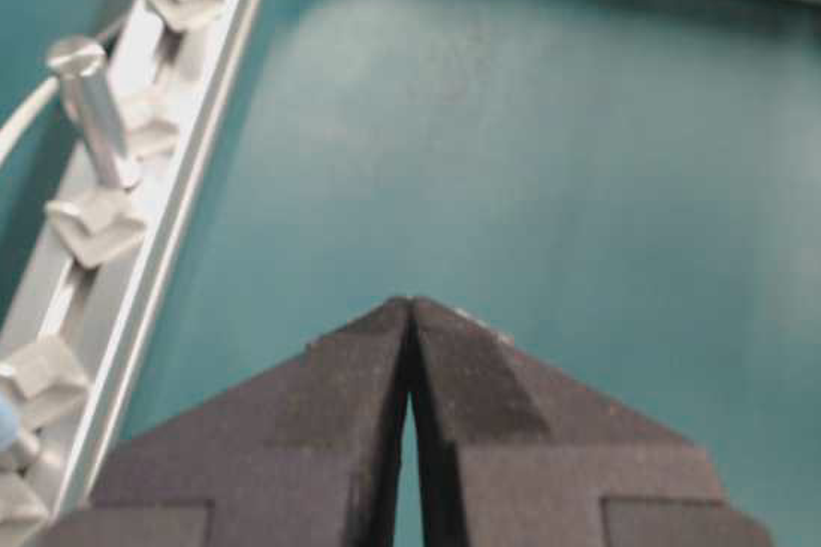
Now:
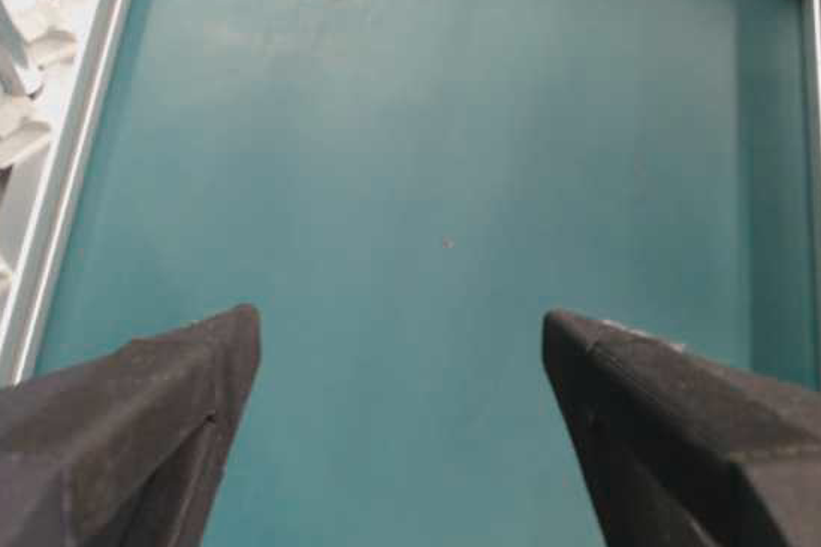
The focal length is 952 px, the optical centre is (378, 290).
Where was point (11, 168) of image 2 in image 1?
[99, 267]
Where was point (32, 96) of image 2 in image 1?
[128, 190]
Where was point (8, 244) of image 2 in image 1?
[89, 352]
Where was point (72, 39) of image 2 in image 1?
[175, 130]
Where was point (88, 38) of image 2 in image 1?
[192, 129]
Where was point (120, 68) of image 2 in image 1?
[217, 162]
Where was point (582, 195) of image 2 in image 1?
[720, 325]
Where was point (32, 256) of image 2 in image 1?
[112, 367]
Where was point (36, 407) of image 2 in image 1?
on the gripper
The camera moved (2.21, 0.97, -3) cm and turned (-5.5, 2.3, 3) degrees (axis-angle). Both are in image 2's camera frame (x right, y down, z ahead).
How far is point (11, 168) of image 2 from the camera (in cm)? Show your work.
Same point in image 1: (99, 267)
Lens distortion: small
With the camera's turn undone = (99, 267) rotated by (5.5, -2.3, -3) degrees = (52, 190)
Shift in x = 52 - 11 = 41 px
Pixels from centre = 52 - 378 = -326 px
Depth = (focal length · move right - pixels from centre · move ahead) / shift = (952 · 2.21 - (-326) · (-3)) / 41 = (2103.92 - 978) / 41 = 1125.92 / 41 = 27.5 cm
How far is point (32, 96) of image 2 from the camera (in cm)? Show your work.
Same point in image 1: (128, 190)
Lens distortion: small
With the camera's turn undone = (128, 190) rotated by (5.5, -2.3, -3) degrees = (75, 109)
Shift in x = 75 - 32 = 43 px
Pixels from centre = 75 - 378 = -303 px
Depth = (focal length · move right - pixels from centre · move ahead) / shift = (952 · 2.21 - (-303) · (-3)) / 43 = (2103.92 - 909) / 43 = 1194.92 / 43 = 27.8 cm
